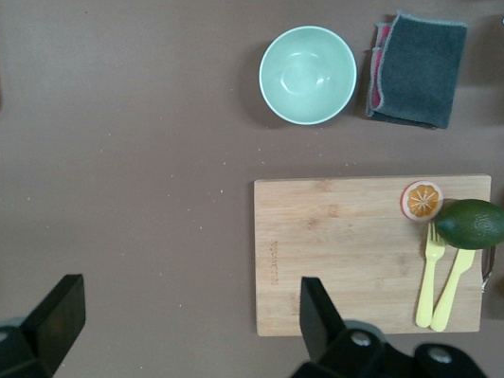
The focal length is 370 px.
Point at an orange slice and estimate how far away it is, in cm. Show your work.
Location: (422, 199)
Opposite edges: (400, 201), (442, 201)
Apparent size = 442 - 400 = 42 px
Physical size: about 5.9 cm
Depth = focal length * physical size / apparent size = 370 * 5.9 / 42 = 52.0 cm
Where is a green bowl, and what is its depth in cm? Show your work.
Location: (308, 75)
Opposite edges: (272, 110), (342, 40)
Apparent size = sqrt((342 - 272)^2 + (110 - 40)^2) = 99 px
Physical size: about 12.0 cm
Depth = focal length * physical size / apparent size = 370 * 12.0 / 99 = 44.8 cm
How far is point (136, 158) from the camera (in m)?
0.53
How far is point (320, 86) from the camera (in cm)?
48.7
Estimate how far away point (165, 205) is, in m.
0.54
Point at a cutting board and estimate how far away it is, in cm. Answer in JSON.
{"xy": [341, 255], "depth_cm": 52.6}
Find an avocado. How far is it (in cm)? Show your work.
Location: (474, 223)
Opposite edges: (472, 199), (472, 249)
Apparent size = 249 - 199 = 50 px
Physical size: about 6.4 cm
Depth = focal length * physical size / apparent size = 370 * 6.4 / 50 = 47.4 cm
